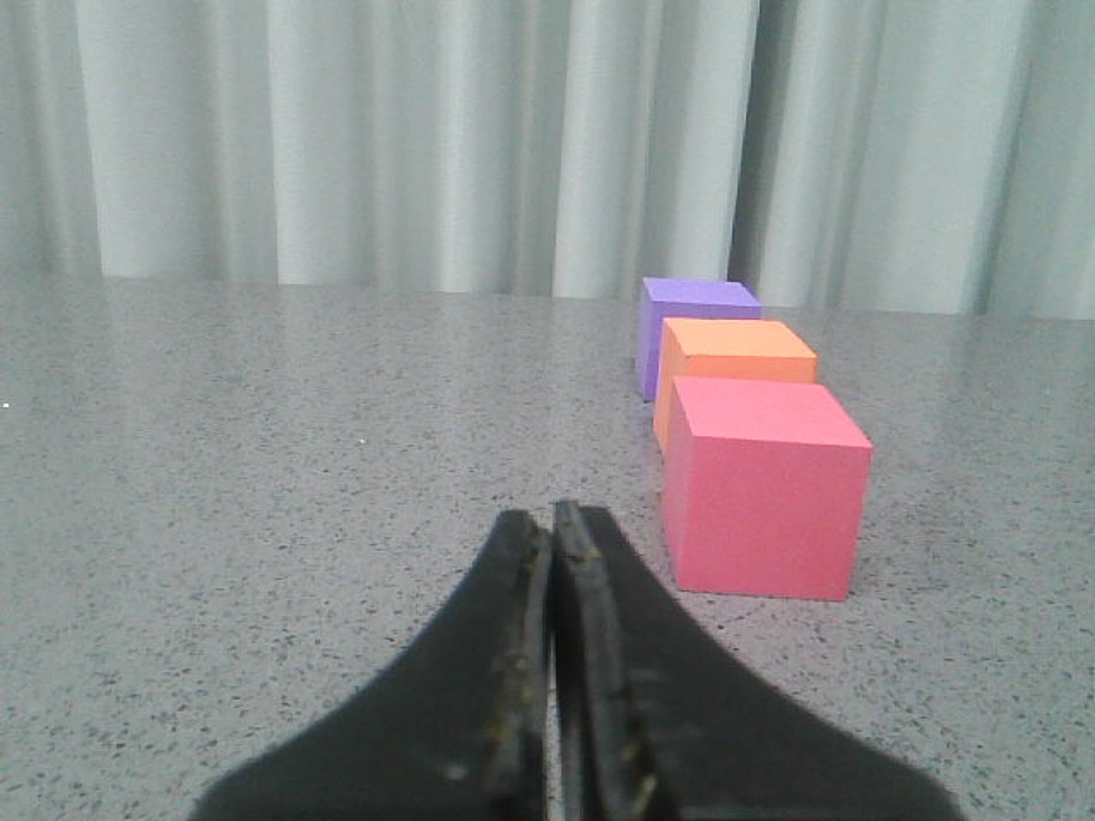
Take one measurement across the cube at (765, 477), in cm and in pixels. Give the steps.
True span ~ 8.1 cm
Edge pixels: (758, 594), (771, 382)
Span in the image = sqrt((771 - 758)**2 + (594 - 382)**2) = 212 px
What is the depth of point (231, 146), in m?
0.715
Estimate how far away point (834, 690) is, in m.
0.255
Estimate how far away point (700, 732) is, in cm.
6.5
